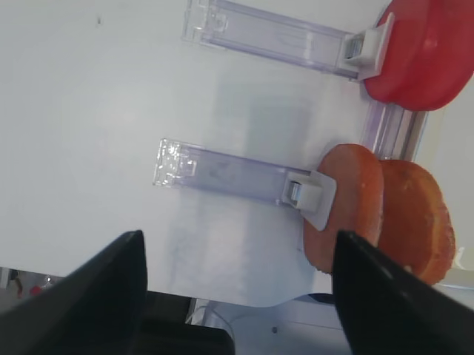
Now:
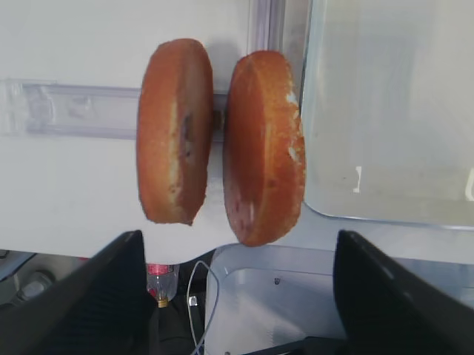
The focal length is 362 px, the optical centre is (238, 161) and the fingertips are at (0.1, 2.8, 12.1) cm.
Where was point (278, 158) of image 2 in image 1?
[441, 240]
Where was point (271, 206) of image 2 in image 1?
[434, 271]
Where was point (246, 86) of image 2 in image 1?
[399, 185]
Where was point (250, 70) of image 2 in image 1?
[406, 176]
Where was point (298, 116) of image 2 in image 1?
[447, 212]
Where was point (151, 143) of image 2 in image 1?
[369, 220]
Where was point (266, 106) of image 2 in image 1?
[432, 204]
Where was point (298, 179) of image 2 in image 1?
[450, 254]
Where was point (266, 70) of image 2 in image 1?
[425, 180]
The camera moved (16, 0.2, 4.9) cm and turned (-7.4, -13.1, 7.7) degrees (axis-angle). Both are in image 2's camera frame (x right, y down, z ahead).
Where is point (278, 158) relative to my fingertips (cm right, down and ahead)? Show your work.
Match in image 1: (441, 240)
Lens distortion: small
Corrected for the turn = (441, 240) rotated by (7.4, 13.1, -7.7) degrees = (571, 163)
Shift in x = 571 − 278 = 293 px
Pixels from centre = 571 − 238 = 333 px
Depth = (focal length × move right − pixels from centre × move ahead) / shift = (362 × 16 − 333 × 4.9) / 293 = (5792 − 1631.7) / 293 = 4160.3 / 293 = 14.2 cm
Right of the camera = (x − centre x) × depth / focal length = (278 − 238) × 14.2 / 362 = 1.6 cm
Down from the camera = (y − centre y) × depth / focal length = (158 − 161) × 14.2 / 362 = -0.1 cm
From the fingertips = (right, down, depth) − fingertips = (1.6, -0.1, 14.2) − (0.1, 2.8, 12.1) = (1.5, -2.9, 2.1) cm
Between the fingers? no
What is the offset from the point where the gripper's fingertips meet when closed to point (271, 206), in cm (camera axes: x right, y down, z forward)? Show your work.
Match in image 1: (434, 271)
Lens distortion: small
Corrected for the turn = (434, 271) rotated by (7.4, 13.1, -7.7) degrees = (563, 199)
Shift in x = 563 − 271 = 292 px
Pixels from centre = 563 − 238 = 325 px
Depth = (focal length × move right − pixels from centre × move ahead) / shift = (362 × 16 − 325 × 4.9) / 292 = (5792 − 1592.5) / 292 = 4199.5 / 292 = 14.4 cm
Right of the camera = (x − centre x) × depth / focal length = (271 − 238) × 14.4 / 362 = 1.3 cm
Down from the camera = (y − centre y) × depth / focal length = (206 − 161) × 14.4 / 362 = 1.8 cm
From the fingertips = (right, down, depth) − fingertips = (1.3, 1.8, 14.4) − (0.1, 2.8, 12.1) = (1.2, -1.0, 2.3) cm
Between the fingers? no
